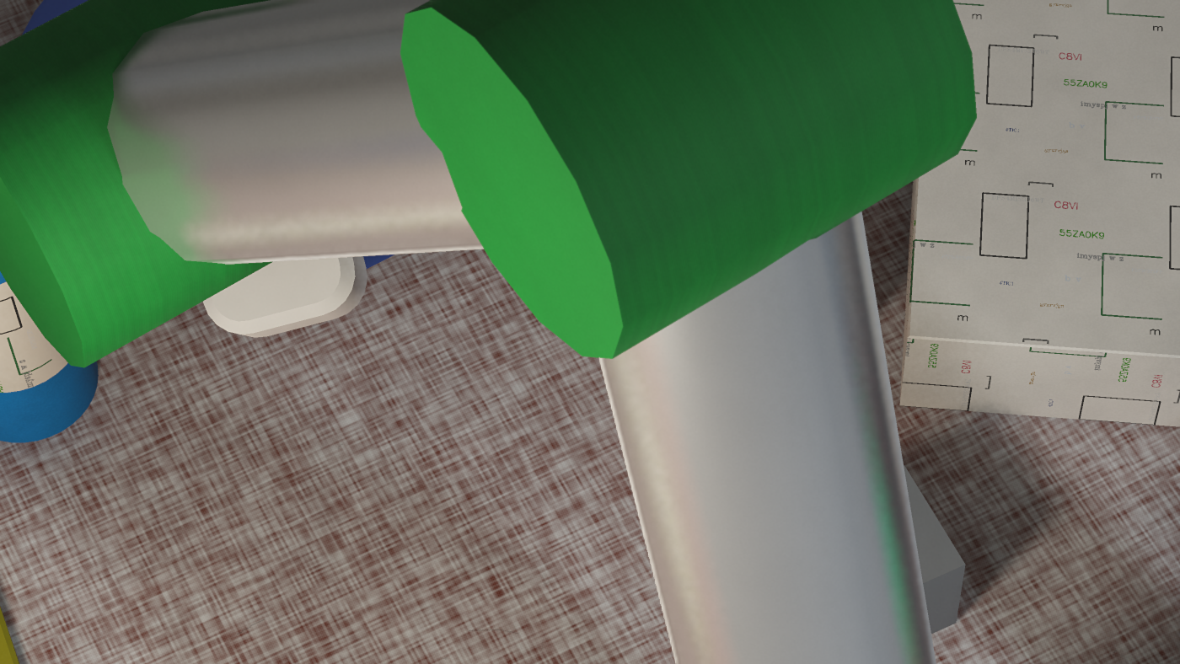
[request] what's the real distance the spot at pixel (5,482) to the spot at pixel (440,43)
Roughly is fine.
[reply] 0.6 meters
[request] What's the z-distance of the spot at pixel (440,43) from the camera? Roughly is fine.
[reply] 0.8 meters
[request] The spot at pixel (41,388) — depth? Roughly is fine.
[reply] 1.3 meters
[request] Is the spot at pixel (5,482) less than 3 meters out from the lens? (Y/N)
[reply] Y
